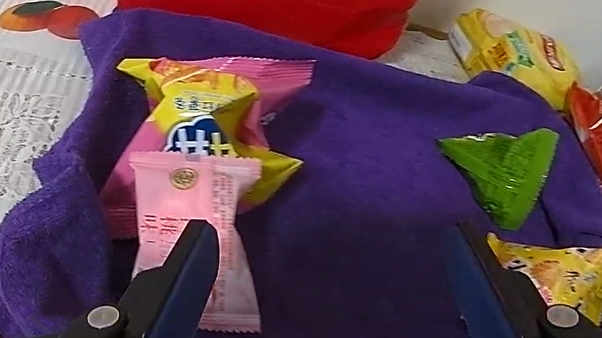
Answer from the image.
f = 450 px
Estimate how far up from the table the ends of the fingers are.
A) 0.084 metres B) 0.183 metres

A

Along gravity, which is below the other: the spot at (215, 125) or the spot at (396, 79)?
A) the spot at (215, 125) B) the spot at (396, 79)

B

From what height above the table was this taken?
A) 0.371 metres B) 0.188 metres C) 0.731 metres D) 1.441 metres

B

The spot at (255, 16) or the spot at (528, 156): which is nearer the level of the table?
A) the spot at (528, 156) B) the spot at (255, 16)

B

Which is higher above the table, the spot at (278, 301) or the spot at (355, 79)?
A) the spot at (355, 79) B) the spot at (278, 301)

A

